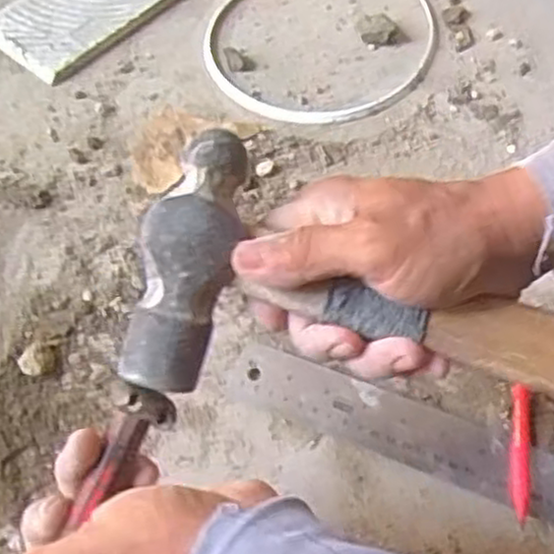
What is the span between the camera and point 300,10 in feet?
2.207

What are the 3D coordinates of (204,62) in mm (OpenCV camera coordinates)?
(-59, -175, 636)

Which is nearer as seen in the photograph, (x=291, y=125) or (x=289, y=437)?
(x=289, y=437)

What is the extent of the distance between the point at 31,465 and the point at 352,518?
19.4 centimetres

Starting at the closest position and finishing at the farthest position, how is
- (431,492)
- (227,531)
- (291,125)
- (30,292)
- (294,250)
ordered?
(227,531)
(294,250)
(431,492)
(30,292)
(291,125)

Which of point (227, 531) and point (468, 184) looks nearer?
point (227, 531)

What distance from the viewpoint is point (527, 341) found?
0.319 metres

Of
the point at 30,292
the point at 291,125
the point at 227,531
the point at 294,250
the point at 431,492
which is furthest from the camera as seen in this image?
the point at 291,125

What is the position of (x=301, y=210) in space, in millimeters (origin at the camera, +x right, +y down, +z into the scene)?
(11, -28, 326)

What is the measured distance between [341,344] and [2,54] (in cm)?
47.0

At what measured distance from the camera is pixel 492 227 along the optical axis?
0.970 ft

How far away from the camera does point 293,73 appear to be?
63.0 cm

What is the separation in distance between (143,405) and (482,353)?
14.5cm

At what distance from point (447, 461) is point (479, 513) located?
3.5 cm

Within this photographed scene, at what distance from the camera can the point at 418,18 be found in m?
0.653

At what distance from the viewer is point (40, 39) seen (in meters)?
0.650

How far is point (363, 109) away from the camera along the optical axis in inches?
23.76

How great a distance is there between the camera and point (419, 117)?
59.7 centimetres

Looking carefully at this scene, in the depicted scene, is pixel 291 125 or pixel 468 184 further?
pixel 291 125

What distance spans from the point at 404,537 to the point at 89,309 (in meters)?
0.254

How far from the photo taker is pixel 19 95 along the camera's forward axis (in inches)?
24.98

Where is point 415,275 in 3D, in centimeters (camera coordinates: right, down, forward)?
(5.4, -0.1, 29.4)

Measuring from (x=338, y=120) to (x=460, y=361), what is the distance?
32.3 centimetres
